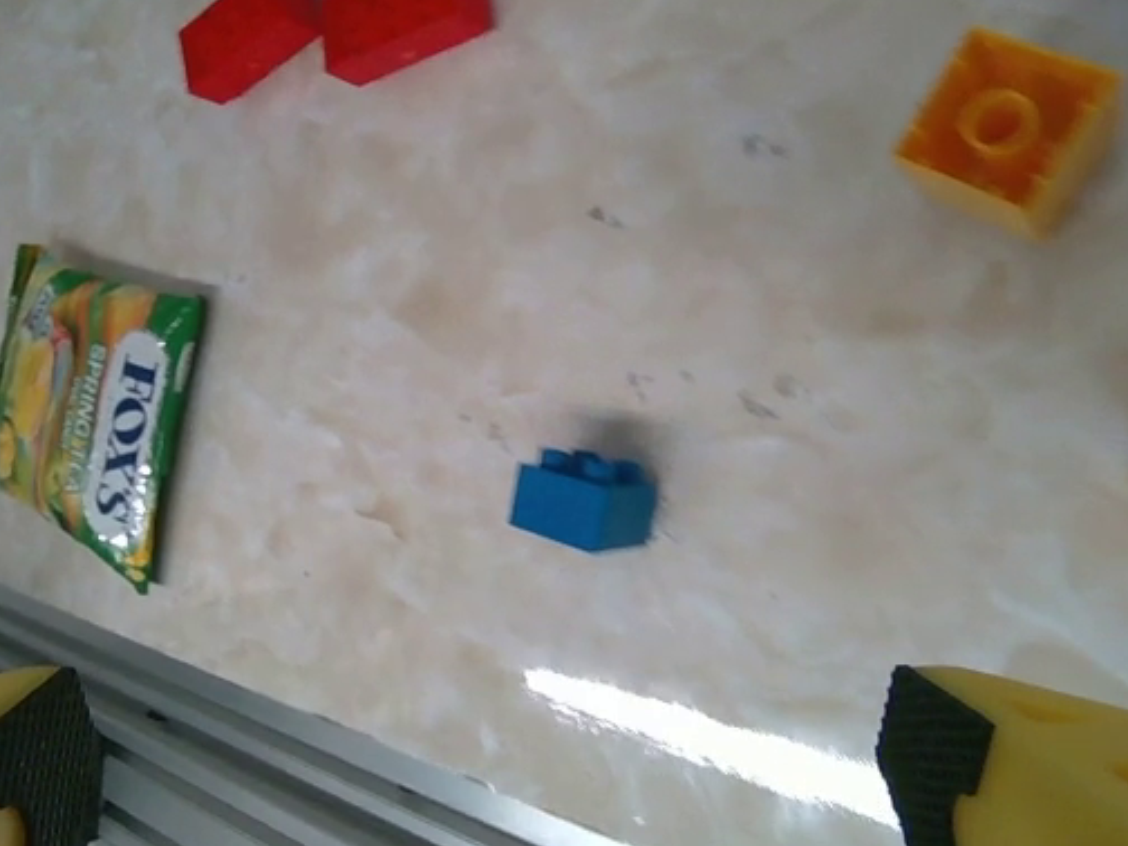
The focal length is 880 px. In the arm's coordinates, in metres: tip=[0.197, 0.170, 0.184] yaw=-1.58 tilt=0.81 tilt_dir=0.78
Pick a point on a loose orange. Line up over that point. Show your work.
Loose orange: pixel (1006, 126)
Where the gripper would land: (876, 557)
Error right in the image ~ 0.038 m
Error up in the image ~ 0.097 m
Image right, in the arm's axes = (cos(yaw), sin(yaw)) = (cos(-1.58), sin(-1.58)) = (-0.009, -1.000)
Image up, in the arm's axes = (-sin(yaw), cos(yaw)) = (1.000, -0.009)
Move = error right * image right + error up * image up = 0.038 * (-0.009, -1.000) + 0.097 * (1.000, -0.009) = (0.097, -0.039) m
Target = tip + move = (0.197, 0.170) + (0.097, -0.039) = (0.294, 0.131) m
Length of the move = sqrt(0.097**2 + (-0.039)**2) = 0.105 m
Already lined up (within 0.02 m)? 0.105 >= 0.02, so no
